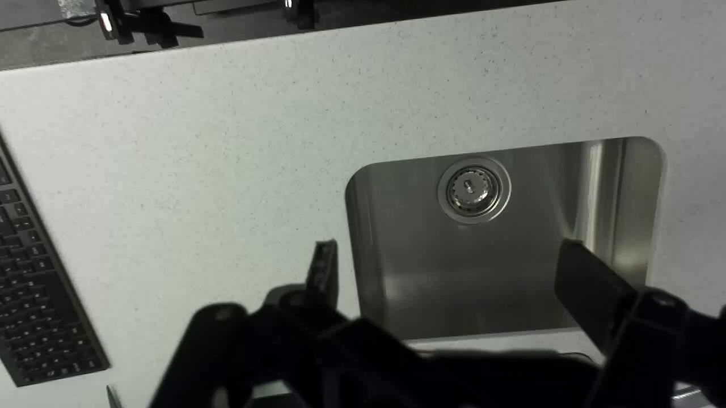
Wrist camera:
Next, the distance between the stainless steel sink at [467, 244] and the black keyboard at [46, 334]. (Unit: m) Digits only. 0.587
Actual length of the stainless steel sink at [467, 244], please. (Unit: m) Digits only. 0.376
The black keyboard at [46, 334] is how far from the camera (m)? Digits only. 0.576
